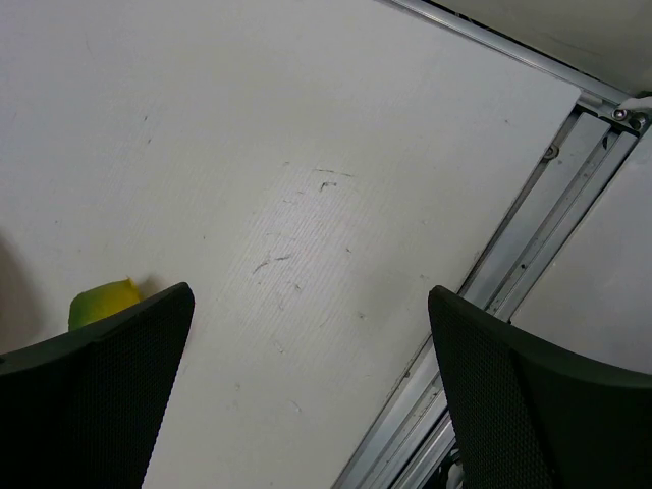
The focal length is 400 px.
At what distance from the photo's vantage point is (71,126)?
0.385 m

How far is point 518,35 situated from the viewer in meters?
0.278

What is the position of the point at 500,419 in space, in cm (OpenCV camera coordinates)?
(3.9, 3.8, 8.9)

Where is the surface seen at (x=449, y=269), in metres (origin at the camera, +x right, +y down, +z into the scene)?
(0.089, 0.014, 0.289)

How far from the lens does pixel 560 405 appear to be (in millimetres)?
66

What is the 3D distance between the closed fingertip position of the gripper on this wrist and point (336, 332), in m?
0.168

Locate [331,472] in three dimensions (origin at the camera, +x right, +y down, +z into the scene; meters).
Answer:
(0.004, 0.172, 0.308)

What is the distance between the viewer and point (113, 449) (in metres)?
0.098

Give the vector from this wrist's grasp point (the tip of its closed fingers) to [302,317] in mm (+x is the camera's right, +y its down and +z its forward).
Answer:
(-13, 36, 168)

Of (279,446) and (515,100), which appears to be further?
(279,446)

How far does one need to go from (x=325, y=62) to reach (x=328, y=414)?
278 mm

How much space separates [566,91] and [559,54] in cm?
2.6

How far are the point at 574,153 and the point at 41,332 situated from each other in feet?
1.605

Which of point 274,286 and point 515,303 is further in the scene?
point 274,286

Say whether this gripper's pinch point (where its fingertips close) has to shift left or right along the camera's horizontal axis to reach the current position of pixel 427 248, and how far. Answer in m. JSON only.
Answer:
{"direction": "right", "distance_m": 0.081}

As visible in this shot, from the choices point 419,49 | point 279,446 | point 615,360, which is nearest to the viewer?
point 615,360

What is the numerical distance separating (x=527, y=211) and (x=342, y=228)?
13.3 centimetres

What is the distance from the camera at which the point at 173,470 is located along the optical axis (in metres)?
0.344

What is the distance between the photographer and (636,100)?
10.53 inches

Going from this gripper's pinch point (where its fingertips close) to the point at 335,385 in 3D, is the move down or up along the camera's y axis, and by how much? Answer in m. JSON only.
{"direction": "down", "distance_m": 0.088}

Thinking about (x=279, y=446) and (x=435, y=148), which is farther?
(x=279, y=446)

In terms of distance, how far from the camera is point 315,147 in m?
0.319

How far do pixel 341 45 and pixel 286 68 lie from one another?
4.8 centimetres

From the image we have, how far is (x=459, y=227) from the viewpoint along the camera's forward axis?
288mm

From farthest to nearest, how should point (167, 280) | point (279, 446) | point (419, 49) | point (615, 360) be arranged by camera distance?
point (167, 280)
point (279, 446)
point (419, 49)
point (615, 360)

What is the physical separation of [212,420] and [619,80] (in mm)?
398

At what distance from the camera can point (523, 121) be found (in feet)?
0.913
